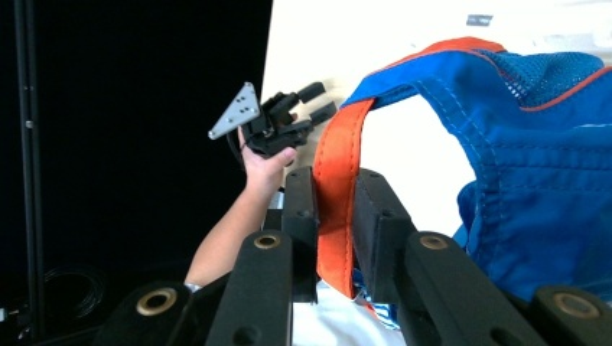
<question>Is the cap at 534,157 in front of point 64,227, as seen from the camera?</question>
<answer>Yes</answer>
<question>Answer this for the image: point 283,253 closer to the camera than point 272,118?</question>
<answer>Yes</answer>
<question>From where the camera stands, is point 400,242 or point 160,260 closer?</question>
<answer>Point 400,242</answer>
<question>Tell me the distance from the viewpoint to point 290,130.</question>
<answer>43.4 centimeters</answer>
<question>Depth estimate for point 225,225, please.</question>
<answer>50.4 centimeters</answer>
